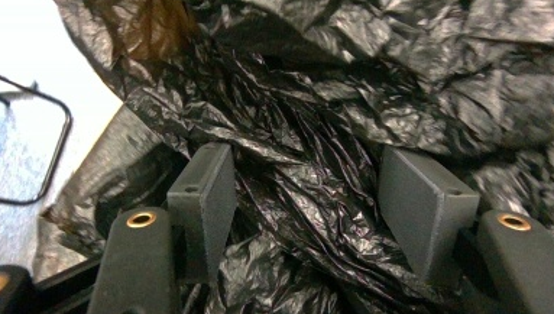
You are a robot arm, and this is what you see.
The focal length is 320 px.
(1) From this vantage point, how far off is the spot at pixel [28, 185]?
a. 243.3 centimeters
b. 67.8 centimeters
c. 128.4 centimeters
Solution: c
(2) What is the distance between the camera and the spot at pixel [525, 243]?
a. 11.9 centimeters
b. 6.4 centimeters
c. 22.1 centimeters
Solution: b
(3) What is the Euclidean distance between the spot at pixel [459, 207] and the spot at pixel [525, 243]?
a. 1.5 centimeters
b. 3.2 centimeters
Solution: a
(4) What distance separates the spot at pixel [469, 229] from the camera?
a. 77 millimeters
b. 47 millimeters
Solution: a
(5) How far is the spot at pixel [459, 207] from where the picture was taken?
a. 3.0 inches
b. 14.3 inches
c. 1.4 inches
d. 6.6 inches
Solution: a
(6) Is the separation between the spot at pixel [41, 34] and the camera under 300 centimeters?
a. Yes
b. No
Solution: a
